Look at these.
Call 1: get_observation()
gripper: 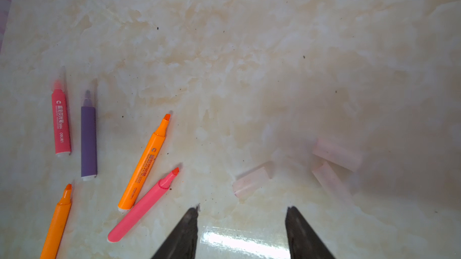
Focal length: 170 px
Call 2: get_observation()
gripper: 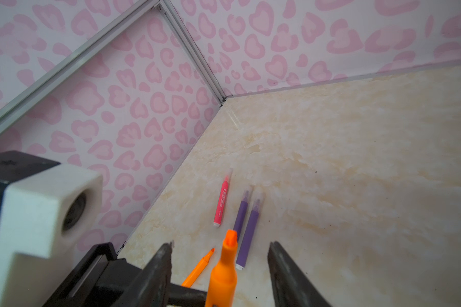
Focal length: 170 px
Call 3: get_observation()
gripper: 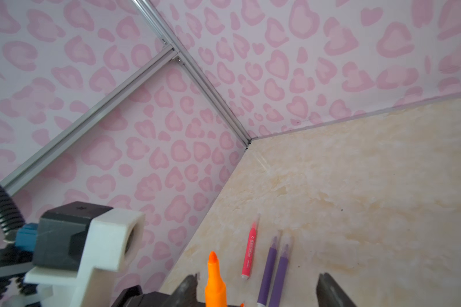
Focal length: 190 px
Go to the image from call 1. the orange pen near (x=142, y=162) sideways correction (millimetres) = left 113
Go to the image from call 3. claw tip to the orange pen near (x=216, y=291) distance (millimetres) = 56
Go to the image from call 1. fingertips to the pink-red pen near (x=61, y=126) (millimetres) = 324
